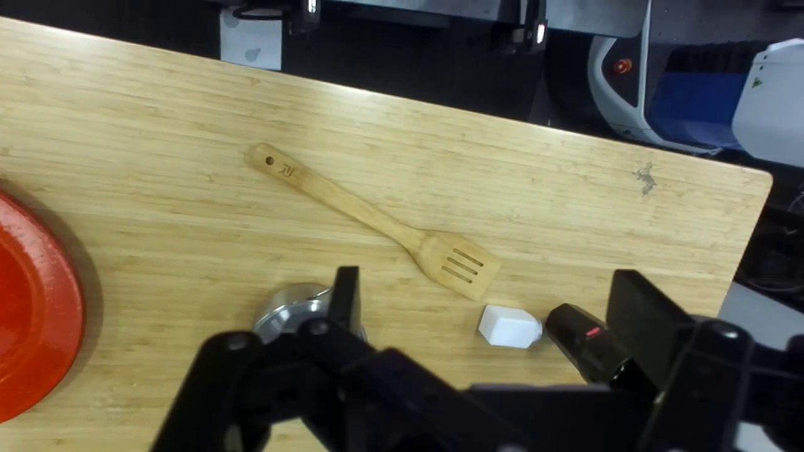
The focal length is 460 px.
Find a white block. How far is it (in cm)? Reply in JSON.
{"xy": [509, 327], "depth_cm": 53.3}
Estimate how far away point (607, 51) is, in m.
1.105
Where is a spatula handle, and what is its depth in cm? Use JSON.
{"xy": [269, 161], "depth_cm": 43.3}
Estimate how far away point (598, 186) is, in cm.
54.2
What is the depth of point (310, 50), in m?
1.138
